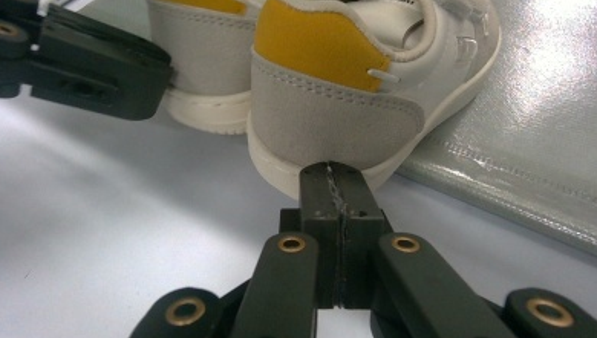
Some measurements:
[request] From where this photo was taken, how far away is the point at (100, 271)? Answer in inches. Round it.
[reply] The point at (100, 271) is at a depth of 5 in.
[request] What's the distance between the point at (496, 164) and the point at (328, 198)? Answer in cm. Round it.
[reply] distance from the point at (496, 164) to the point at (328, 198) is roughly 11 cm
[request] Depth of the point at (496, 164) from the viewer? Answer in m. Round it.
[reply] The camera is separated from the point at (496, 164) by 0.15 m.
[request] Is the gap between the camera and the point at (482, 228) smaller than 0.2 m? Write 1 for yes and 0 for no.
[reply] 1
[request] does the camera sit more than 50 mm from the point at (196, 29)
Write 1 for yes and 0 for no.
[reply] 1
